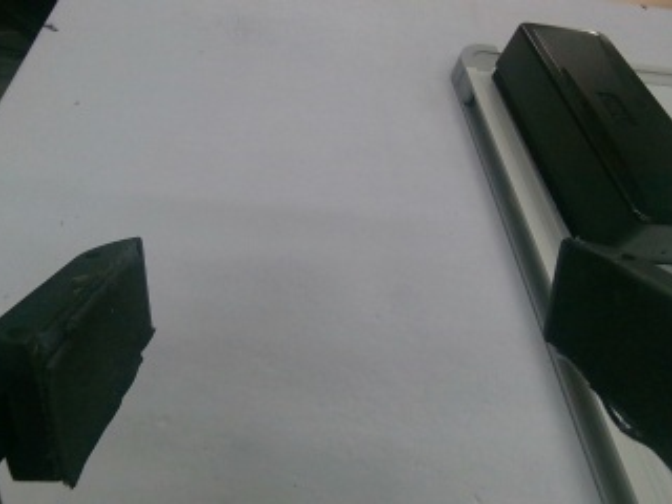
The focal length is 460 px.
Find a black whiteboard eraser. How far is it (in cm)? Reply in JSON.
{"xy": [645, 202], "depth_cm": 16.1}
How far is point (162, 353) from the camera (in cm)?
14.2
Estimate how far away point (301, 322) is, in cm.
15.6
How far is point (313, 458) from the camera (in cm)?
13.1
